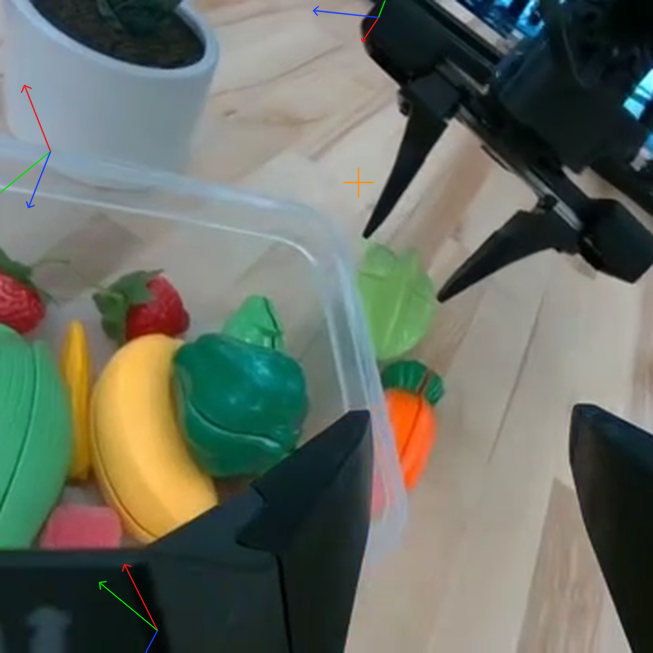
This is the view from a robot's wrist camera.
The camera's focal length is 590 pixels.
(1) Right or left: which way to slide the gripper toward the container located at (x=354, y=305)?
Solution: left
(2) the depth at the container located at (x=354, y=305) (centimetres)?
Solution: 25.9
